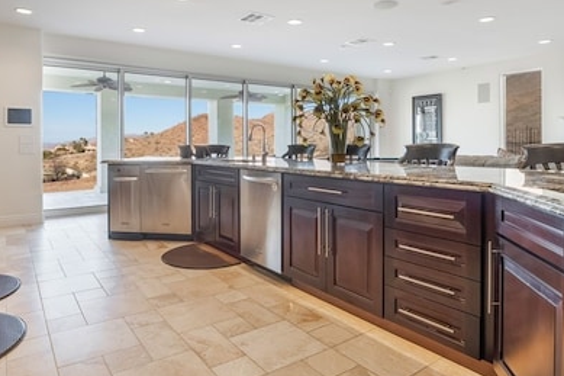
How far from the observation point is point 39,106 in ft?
17.8

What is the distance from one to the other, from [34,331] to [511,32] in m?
6.72

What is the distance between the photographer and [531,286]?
1.53 m

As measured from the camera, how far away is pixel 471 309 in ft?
6.51

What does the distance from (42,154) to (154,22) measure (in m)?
2.48

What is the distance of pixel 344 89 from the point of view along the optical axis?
3.03 m

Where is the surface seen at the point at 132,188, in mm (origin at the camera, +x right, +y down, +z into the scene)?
(-1701, -19, 4495)

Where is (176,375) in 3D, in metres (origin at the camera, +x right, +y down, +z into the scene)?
(-0.51, 0.88, 2.00)

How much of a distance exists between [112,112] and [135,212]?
2695 mm

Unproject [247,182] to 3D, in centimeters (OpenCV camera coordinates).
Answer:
(-31, -7, 346)

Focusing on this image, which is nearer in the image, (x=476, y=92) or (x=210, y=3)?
(x=210, y=3)

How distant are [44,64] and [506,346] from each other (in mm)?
6539

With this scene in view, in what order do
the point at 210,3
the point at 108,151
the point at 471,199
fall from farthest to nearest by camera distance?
1. the point at 108,151
2. the point at 210,3
3. the point at 471,199

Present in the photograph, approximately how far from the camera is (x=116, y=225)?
180 inches

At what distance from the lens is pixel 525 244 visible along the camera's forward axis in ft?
5.11

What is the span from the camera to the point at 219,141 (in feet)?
25.6

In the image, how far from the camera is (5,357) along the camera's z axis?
2.14m

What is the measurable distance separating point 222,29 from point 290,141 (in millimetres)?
3975

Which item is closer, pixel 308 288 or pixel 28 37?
pixel 308 288

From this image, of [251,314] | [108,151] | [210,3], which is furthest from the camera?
[108,151]

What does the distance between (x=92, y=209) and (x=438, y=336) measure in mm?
5726

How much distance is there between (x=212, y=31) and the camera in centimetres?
555

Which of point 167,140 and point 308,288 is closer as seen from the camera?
point 308,288
